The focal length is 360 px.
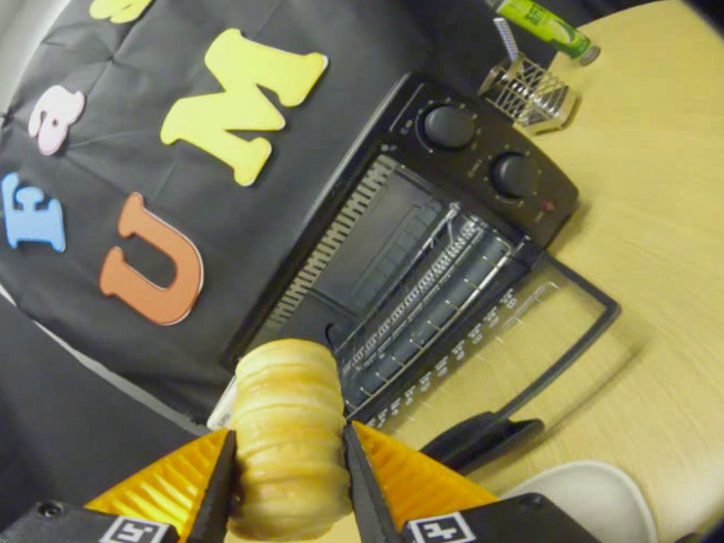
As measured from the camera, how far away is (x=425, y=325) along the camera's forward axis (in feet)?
1.070

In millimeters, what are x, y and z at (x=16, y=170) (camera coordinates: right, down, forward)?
(-1008, -383, 643)

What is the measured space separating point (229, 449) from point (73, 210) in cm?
92.9

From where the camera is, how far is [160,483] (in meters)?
0.078

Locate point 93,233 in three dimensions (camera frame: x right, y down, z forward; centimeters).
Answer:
(-65.5, -11.9, 70.1)

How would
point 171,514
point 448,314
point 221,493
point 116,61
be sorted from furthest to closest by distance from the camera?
point 116,61, point 448,314, point 221,493, point 171,514

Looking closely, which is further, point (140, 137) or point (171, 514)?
point (140, 137)

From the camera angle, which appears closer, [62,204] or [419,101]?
[419,101]

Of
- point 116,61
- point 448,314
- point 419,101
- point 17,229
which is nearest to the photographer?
point 419,101

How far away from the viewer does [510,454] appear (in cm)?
18.9

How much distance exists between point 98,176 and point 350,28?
0.709 m

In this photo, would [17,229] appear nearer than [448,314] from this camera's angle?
No

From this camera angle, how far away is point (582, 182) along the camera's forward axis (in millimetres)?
294

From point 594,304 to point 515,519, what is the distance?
0.208m

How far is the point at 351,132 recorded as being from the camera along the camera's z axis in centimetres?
64.2

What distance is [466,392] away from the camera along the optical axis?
28.4 centimetres

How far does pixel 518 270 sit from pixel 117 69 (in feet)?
3.236

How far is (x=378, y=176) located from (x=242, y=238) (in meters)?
0.514

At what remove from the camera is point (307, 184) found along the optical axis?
2.200 feet

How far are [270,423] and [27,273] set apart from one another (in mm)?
1134

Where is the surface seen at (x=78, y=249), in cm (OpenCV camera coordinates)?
(-72.1, -7.8, 70.8)

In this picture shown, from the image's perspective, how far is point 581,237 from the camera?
26.2 centimetres

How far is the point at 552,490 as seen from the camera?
0.135 m
